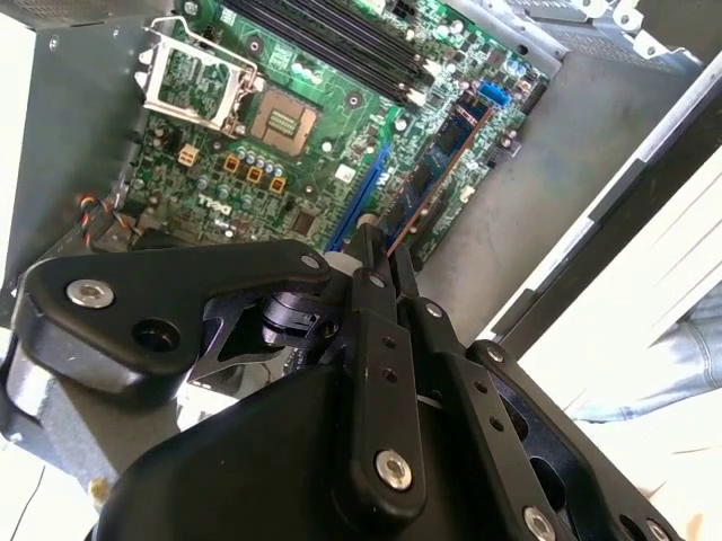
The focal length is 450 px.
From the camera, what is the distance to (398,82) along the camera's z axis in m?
0.308

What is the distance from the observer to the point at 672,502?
766 mm

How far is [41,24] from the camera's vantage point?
170 mm

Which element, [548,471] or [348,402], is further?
[548,471]

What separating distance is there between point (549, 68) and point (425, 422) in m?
0.315

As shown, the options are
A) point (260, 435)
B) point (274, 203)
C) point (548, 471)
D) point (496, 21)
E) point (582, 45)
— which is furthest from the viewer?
point (274, 203)

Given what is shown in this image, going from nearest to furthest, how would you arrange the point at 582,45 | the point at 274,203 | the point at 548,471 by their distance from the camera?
the point at 548,471 → the point at 582,45 → the point at 274,203

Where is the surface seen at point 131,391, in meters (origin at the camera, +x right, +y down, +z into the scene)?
(-0.034, 0.018, 0.066)

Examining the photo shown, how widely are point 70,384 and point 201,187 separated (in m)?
0.291

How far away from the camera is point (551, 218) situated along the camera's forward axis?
267 millimetres

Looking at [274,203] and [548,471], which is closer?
[548,471]

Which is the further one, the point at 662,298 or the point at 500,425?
the point at 662,298

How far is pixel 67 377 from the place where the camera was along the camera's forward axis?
0.220 ft

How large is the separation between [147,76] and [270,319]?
9.65 inches

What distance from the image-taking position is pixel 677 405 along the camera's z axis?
0.817 m

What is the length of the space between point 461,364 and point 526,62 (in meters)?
0.286

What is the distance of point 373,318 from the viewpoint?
0.097 m

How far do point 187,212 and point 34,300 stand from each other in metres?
0.309

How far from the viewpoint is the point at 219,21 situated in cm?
28.6

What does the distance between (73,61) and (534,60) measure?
284mm

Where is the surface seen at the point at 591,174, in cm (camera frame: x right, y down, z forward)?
(13.0, -5.4, 24.9)

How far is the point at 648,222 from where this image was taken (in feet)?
0.664

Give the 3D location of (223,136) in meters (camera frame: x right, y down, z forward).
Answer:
(-0.099, -0.097, 0.325)
